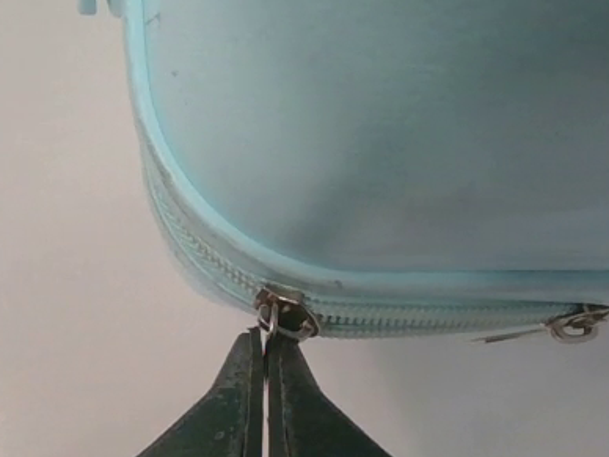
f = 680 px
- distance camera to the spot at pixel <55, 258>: 0.250 meters
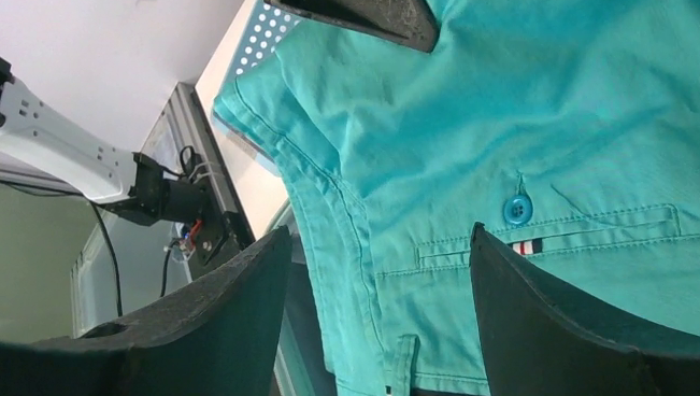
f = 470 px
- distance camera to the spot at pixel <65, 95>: 0.853 meters
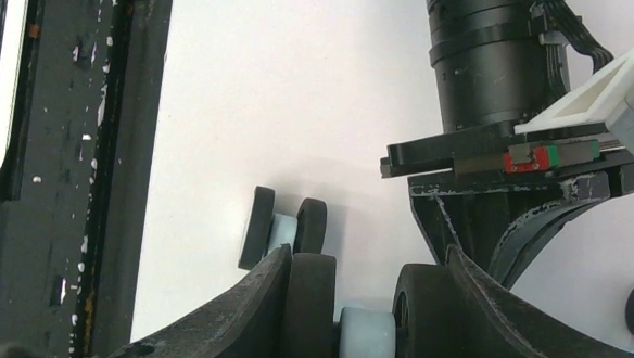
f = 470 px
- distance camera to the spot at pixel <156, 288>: 0.326 meters
